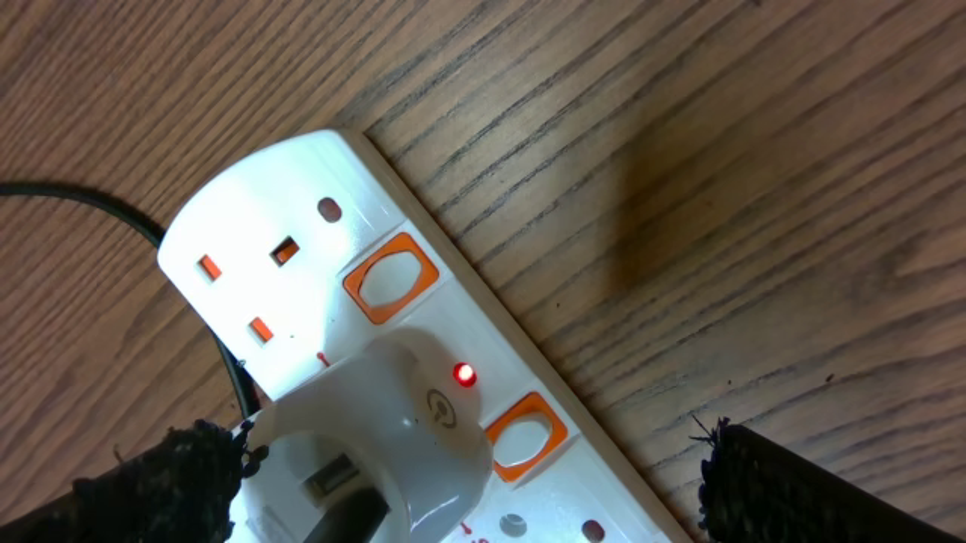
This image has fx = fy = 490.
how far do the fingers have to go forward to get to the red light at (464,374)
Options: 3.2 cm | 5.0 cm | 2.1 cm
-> 3.2 cm
